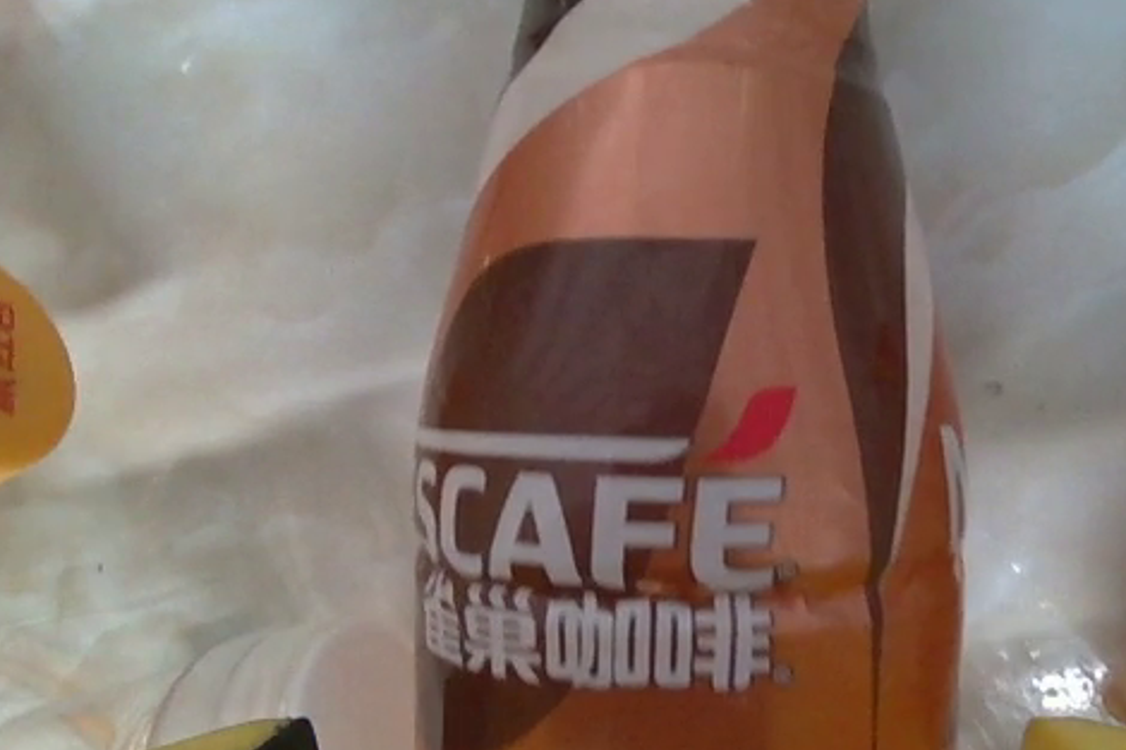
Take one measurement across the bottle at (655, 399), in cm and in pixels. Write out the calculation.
Real size: about 4.9 cm
Edge pixels: (425, 398), (952, 401)
Apparent size = sqrt((952 - 425)^2 + (401 - 398)^2) = 527 px
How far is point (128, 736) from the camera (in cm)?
15.4
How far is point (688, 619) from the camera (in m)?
0.07
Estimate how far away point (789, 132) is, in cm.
8.2
